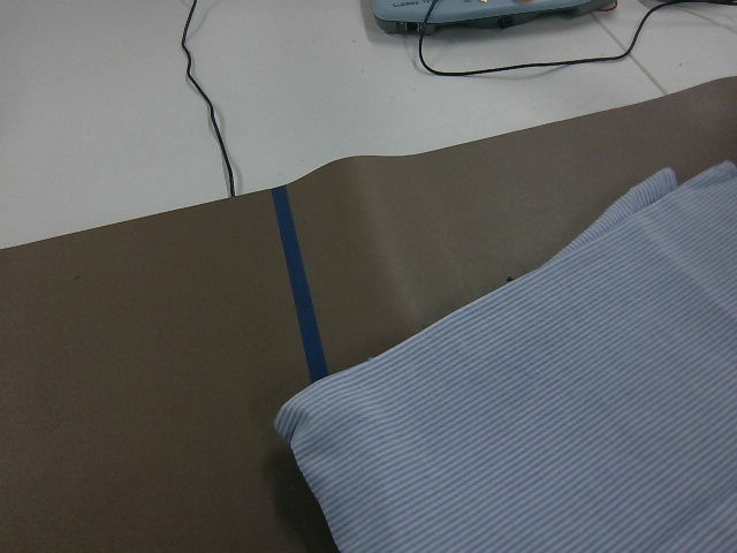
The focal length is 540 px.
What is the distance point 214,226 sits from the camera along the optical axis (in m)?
0.350

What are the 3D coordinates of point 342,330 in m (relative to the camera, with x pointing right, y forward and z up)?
(-0.015, 0.301, -0.028)

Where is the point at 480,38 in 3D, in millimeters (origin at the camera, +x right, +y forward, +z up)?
(130, 624, 281)

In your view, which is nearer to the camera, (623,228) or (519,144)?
(623,228)

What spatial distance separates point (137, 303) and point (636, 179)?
0.325m

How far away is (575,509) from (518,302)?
0.104 metres

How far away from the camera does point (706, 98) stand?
0.388 meters

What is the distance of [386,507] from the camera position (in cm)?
23.0

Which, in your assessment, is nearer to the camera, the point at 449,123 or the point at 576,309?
the point at 576,309

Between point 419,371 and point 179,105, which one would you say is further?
point 179,105

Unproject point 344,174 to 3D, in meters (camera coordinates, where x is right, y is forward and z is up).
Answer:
(-0.016, 0.364, 0.071)

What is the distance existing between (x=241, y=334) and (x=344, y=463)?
0.102m

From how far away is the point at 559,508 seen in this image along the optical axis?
236 millimetres

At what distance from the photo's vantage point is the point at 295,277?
0.323 m

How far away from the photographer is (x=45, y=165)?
543 millimetres

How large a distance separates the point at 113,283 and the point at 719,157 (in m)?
0.402

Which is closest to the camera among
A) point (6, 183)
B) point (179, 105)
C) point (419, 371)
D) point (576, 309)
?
point (419, 371)

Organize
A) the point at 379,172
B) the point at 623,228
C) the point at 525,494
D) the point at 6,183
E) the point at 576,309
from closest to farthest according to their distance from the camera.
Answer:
the point at 525,494
the point at 576,309
the point at 623,228
the point at 379,172
the point at 6,183

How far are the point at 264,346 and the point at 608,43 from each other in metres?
0.544

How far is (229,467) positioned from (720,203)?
0.326 metres

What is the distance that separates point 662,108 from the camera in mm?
386

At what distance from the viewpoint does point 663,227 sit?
0.322m

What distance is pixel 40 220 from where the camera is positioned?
500 millimetres
